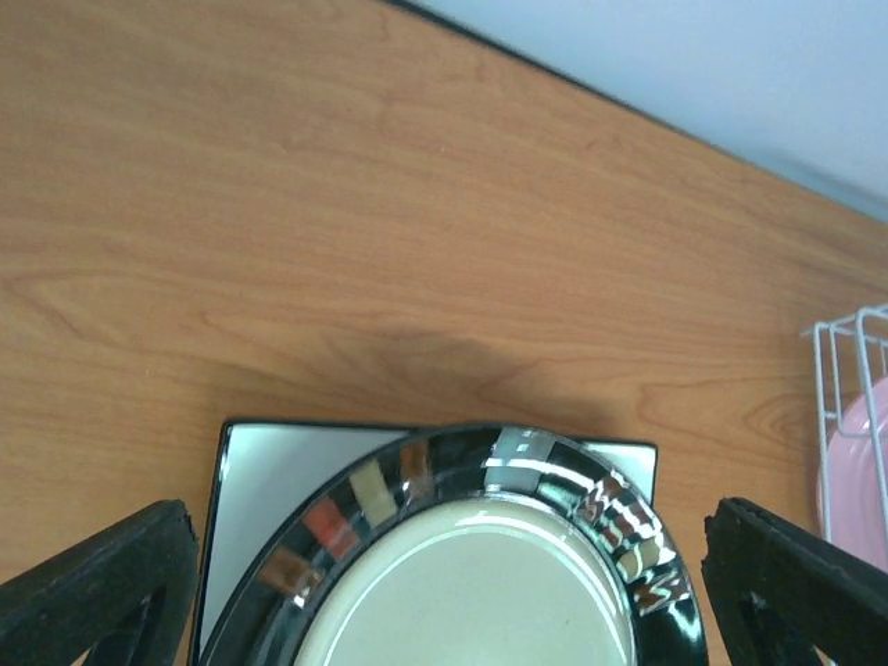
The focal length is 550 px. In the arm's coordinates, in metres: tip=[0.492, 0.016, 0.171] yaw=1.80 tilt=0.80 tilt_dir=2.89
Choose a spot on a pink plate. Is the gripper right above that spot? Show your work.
Pink plate: pixel (855, 500)
Spot straight below the gripper: (316, 505)
Offset right in the image ≈ 0.340 m
Offset up in the image ≈ -0.005 m
Image right, in the arm's axes = (cos(yaw), sin(yaw)) = (cos(1.80), sin(1.80)) = (-0.227, 0.974)
Image up, in the arm's axes = (-sin(yaw), cos(yaw)) = (-0.974, -0.227)
Move = offset right · image right + offset up · image up = 0.340 · (-0.227, 0.974) + (-0.005) · (-0.974, -0.227) = (-0.072, 0.332) m
Goal = tip + move = (0.492, 0.016) + (-0.072, 0.332) = (0.420, 0.348) m
Length of the move = √((-0.072)² + 0.332²) = 0.340 m
Lined up (within 0.02 m)? 0.340 ≥ 0.02, so no
